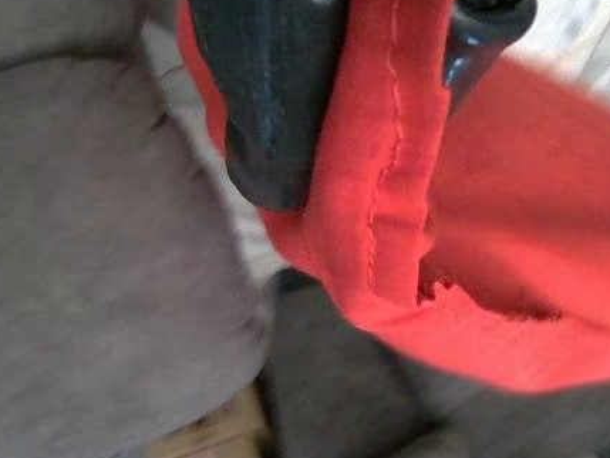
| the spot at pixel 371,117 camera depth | 2.4 in. |
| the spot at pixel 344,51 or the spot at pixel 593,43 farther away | The spot at pixel 593,43. |
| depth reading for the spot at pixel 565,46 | 37.7 in. |
